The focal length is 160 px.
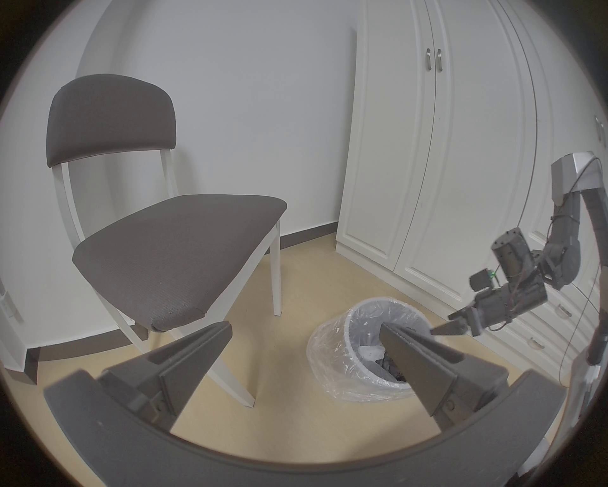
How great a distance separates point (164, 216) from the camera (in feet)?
0.860

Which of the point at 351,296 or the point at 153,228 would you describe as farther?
the point at 351,296

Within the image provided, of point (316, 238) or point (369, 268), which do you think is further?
point (316, 238)

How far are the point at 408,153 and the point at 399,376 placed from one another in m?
0.749

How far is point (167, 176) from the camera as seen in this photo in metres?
0.405

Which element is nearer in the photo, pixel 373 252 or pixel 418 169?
pixel 418 169

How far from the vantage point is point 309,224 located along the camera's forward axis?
3.595 feet

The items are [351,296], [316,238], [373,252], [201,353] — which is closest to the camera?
[201,353]

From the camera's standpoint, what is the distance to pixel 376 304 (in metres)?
0.381

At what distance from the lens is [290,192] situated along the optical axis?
898 mm

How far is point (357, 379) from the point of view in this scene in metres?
0.234

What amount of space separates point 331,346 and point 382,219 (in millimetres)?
626

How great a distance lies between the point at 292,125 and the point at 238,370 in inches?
40.98

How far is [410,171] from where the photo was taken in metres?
0.564

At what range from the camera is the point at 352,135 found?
0.716 meters

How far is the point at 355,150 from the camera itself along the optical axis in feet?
2.405

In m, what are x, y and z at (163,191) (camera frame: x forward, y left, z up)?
(0.506, 0.554, 0.207)

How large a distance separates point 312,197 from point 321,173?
161mm

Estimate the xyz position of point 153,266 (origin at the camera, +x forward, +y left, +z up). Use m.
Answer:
(0.138, 0.163, -0.024)

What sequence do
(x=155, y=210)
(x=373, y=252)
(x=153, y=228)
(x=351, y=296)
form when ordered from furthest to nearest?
1. (x=373, y=252)
2. (x=351, y=296)
3. (x=155, y=210)
4. (x=153, y=228)

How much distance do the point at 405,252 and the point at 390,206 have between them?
22.2 cm

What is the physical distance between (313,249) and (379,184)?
56.8 cm

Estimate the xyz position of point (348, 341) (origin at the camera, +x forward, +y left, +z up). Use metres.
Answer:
(0.285, -0.088, -0.191)
